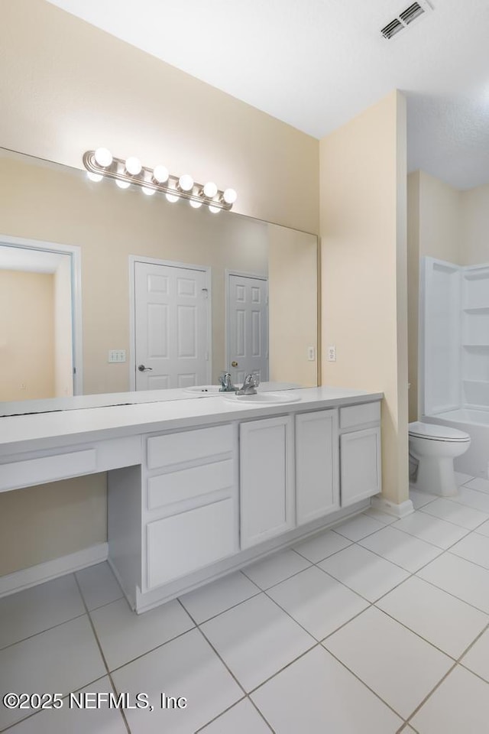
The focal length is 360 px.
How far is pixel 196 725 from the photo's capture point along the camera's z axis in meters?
1.04

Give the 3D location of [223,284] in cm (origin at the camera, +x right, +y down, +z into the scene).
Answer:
(-12, -49, 216)

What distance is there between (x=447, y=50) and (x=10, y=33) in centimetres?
209

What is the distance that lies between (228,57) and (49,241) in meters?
1.39

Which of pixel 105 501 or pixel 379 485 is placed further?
pixel 379 485

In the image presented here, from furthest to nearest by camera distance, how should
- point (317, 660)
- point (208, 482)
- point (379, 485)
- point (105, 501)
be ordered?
1. point (379, 485)
2. point (105, 501)
3. point (208, 482)
4. point (317, 660)

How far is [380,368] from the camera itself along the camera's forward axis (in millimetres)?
2367

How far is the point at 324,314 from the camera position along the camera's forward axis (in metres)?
2.72

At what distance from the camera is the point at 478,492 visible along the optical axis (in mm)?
2688

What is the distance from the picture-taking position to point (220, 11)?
169cm

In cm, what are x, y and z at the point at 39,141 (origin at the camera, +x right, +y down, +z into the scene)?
(-91, -101, 162)

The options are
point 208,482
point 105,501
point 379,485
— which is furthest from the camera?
point 379,485

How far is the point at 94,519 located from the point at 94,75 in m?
2.17

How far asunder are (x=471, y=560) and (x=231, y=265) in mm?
2038

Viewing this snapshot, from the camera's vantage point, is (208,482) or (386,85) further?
(386,85)

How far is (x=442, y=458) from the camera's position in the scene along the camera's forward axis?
8.62 ft

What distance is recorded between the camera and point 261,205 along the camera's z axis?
94.2 inches

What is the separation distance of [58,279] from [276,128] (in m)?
1.81

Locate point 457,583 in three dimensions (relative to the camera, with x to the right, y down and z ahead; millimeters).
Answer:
(965, 982, 1652)

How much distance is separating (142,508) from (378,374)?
5.49ft

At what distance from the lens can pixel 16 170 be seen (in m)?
1.57

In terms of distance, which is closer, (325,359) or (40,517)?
(40,517)

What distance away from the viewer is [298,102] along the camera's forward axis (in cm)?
231
